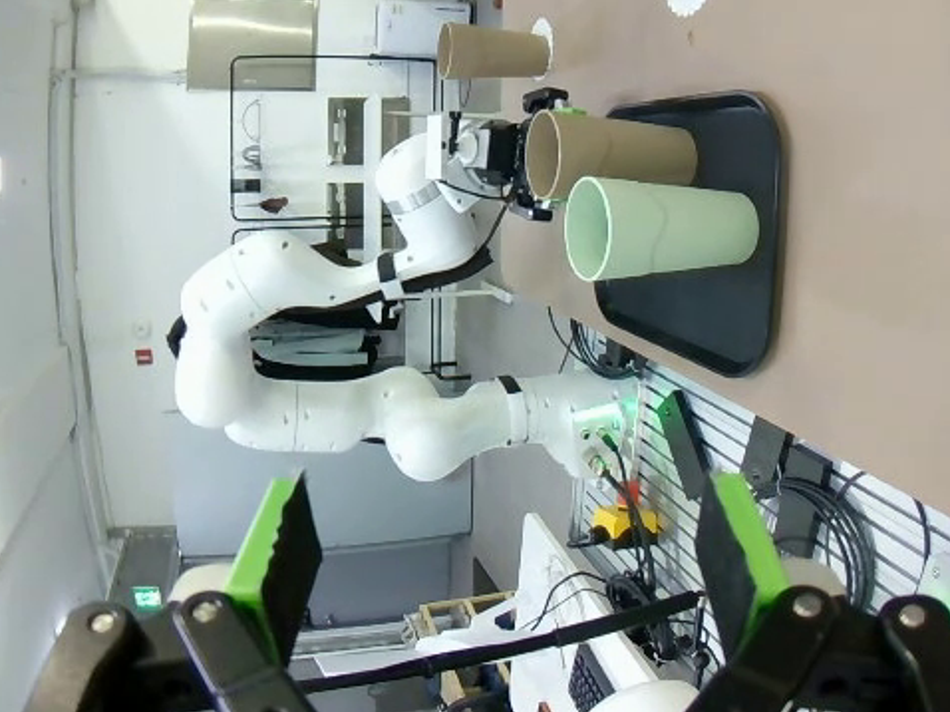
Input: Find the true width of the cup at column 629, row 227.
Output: 0.072 metres.
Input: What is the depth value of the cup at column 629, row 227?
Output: 0.550 metres.
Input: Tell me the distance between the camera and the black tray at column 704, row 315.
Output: 0.692 metres.
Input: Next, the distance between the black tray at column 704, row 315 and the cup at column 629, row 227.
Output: 0.197 metres.
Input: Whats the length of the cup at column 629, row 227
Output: 0.175 metres.
